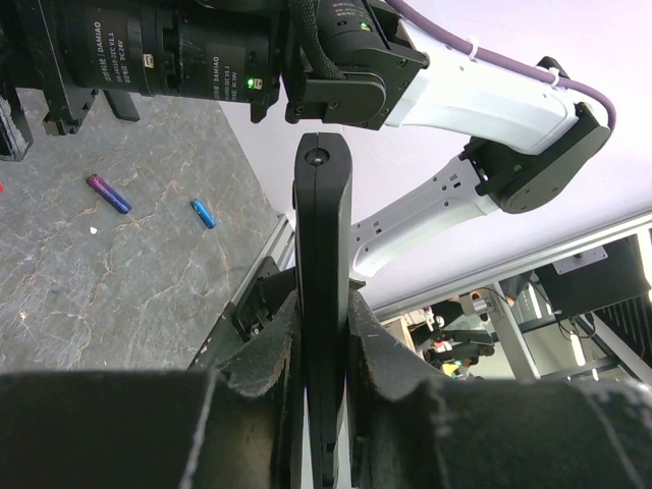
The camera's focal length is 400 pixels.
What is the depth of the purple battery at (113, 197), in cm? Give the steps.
True span ≈ 4.5 cm
Edge pixels: (89, 176), (129, 212)
Apparent span = √((129 - 89)² + (212 - 176)²) = 54 px
Depth = focal length × true span / apparent span = 400 × 4.5 / 54 = 33.3 cm
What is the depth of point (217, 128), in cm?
67.7
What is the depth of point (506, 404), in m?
0.031
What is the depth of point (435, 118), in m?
0.296
